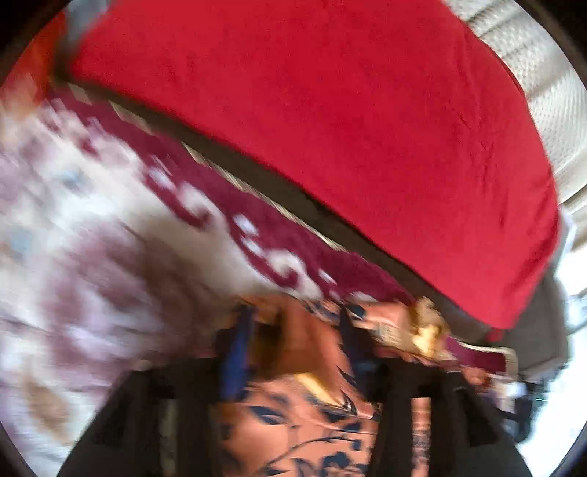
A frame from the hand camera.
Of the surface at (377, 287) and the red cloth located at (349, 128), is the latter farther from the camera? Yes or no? no
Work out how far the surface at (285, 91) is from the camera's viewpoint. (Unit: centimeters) 19.5 cm
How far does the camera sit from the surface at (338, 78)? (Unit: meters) 0.194 m
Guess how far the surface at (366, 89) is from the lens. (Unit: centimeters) 20.1 cm
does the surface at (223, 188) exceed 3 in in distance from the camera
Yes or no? yes
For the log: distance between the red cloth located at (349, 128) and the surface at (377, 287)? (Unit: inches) 7.7 in
